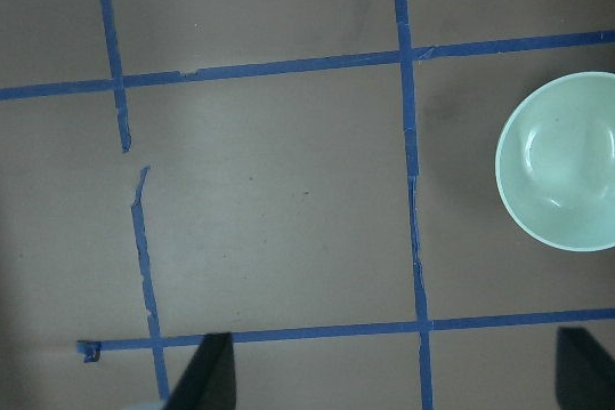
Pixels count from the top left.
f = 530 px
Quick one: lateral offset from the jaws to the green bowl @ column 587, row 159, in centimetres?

Right: 18.1 cm.

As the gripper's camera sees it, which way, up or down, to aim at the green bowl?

Up.

